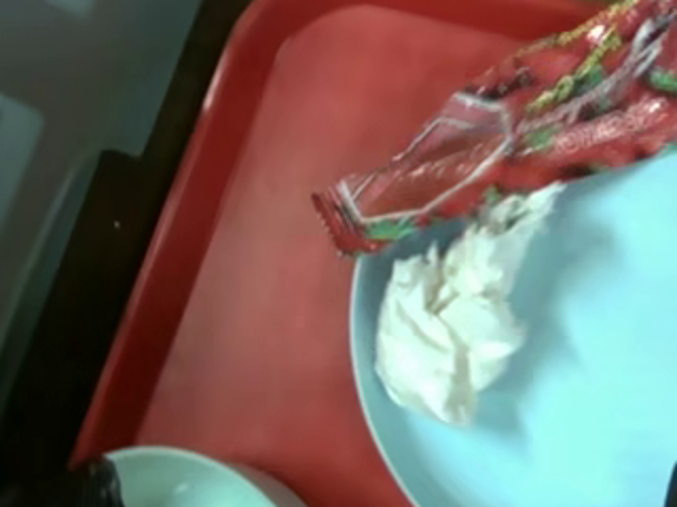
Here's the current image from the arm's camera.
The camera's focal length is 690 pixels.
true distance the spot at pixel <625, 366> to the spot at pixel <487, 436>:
2 inches
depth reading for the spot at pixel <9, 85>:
9 inches
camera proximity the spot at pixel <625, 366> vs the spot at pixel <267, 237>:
the spot at pixel <625, 366>
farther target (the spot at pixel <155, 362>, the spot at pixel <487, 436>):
the spot at pixel <155, 362>
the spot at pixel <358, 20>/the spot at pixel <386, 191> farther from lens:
the spot at pixel <358, 20>
